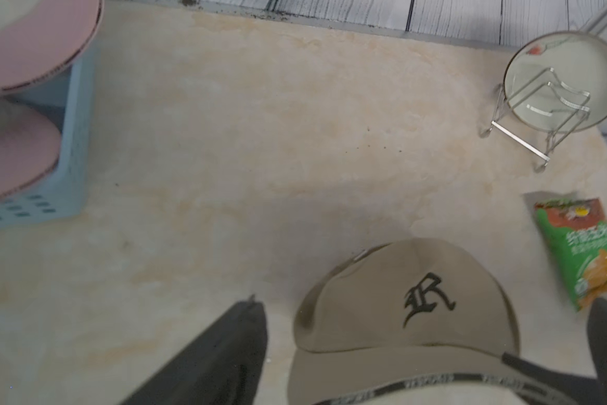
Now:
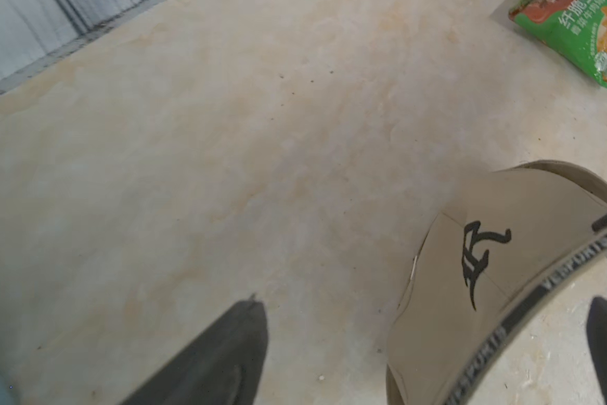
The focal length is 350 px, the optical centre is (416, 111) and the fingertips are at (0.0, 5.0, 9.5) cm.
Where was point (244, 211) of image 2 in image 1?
[292, 198]
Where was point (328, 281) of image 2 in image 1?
[314, 293]
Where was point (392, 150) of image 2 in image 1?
[408, 234]
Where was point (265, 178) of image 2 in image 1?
[318, 187]
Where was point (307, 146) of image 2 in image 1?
[356, 187]
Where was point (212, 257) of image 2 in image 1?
[254, 213]
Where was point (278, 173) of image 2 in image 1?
[328, 190]
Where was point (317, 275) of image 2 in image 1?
[308, 282]
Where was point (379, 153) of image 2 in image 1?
[398, 230]
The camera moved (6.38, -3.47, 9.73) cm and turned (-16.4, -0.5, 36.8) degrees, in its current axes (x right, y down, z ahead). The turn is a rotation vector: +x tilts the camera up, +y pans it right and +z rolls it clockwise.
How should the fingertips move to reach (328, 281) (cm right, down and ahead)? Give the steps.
In image 1: (314, 293)
Lens distortion: small, but non-square pixels can throw off triangulation
Depth ≈ 28.7 cm
Right of the camera ≈ -7.2 cm
Down from the camera ≈ 13.0 cm
From the fingertips = (right, down, depth) - fingertips = (-7.2, 13.0, 28.7) - (0.0, 5.0, 9.5) = (-7.2, 8.0, 19.2) cm
If I closed now, would that point be between the fingertips? no
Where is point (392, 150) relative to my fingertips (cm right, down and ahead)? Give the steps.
In image 1: (408, 234)
Lens distortion: small, but non-square pixels can throw off triangulation
Depth ≈ 34.3 cm
Right of the camera ≈ -2.3 cm
Down from the camera ≈ 3.6 cm
From the fingertips = (right, down, depth) - fingertips = (-2.3, 3.6, 34.3) - (0.0, 5.0, 9.5) = (-2.3, -1.4, 24.8) cm
If I closed now, would that point be between the fingertips? no
